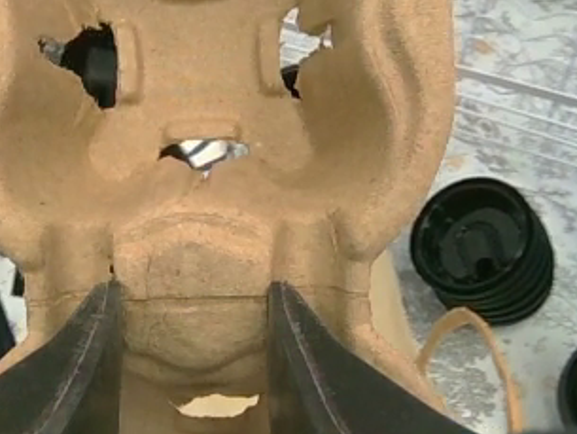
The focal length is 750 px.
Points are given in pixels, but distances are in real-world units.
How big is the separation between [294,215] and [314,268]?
0.01 metres

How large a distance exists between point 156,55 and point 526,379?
0.46 meters

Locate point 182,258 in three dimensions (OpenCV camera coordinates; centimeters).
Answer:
(-2.1, 0.8, 14.7)

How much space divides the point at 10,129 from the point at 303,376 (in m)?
0.09

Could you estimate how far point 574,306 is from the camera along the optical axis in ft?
1.94

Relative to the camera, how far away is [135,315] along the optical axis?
0.15 m

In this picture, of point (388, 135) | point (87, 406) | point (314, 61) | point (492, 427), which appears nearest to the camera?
point (87, 406)

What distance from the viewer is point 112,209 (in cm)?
16.2

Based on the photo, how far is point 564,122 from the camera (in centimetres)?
67.6

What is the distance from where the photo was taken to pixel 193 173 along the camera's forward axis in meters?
0.17

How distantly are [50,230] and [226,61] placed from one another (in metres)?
0.07

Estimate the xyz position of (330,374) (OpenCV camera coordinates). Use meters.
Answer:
(0.005, 0.020, 0.097)

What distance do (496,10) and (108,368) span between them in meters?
0.73

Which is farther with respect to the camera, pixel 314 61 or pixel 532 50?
pixel 532 50

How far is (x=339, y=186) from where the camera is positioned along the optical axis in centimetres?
16.1

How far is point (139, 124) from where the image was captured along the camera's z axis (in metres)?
0.19

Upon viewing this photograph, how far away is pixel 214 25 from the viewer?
0.19 meters

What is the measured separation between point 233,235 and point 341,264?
2.2cm

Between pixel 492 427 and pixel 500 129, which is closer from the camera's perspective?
pixel 492 427

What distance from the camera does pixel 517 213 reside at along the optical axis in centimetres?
52.7

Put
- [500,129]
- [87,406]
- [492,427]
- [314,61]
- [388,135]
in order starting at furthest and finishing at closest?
[500,129]
[492,427]
[314,61]
[388,135]
[87,406]

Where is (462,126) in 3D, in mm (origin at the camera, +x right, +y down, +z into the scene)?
(154, -81, 684)

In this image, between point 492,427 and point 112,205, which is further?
point 492,427
